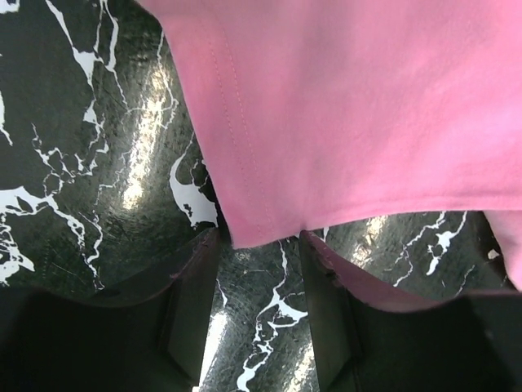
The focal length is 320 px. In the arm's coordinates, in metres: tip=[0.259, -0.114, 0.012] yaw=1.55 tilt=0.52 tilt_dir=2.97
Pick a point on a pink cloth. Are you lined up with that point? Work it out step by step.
Pink cloth: pixel (338, 110)
Where the gripper would land: (258, 239)
Gap right in the picture: about 0.031 m
Gap up in the picture: about 0.060 m
Picture right, in the arm's axes = (cos(yaw), sin(yaw)) = (cos(1.55), sin(1.55)) = (0.021, 1.000)
Picture up, in the arm's axes = (-sin(yaw), cos(yaw)) = (-1.000, 0.021)
Move = gap right * picture right + gap up * picture up = 0.031 * (0.021, 1.000) + 0.060 * (-1.000, 0.021) = (-0.059, 0.032) m
Target = tip + move = (0.259, -0.114) + (-0.059, 0.032) = (0.200, -0.082) m
Distance to move = sqrt((-0.059)^2 + 0.032^2) = 0.067 m
Lined up (within 0.02 m)? 0.067 >= 0.02, so no
